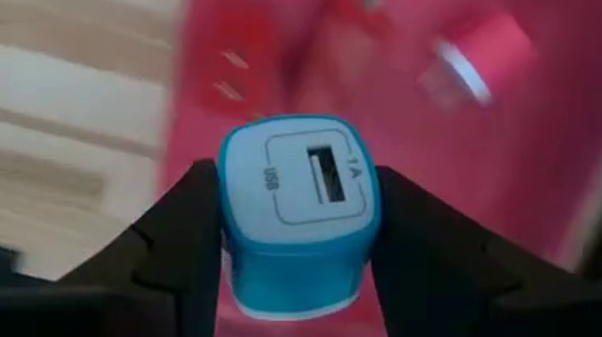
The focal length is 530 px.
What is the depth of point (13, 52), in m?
0.283
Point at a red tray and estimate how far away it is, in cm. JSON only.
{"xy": [570, 46], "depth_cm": 27.9}
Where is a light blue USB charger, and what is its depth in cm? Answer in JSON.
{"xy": [297, 211], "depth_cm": 9.1}
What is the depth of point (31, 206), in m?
0.312
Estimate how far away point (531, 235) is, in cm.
28.9
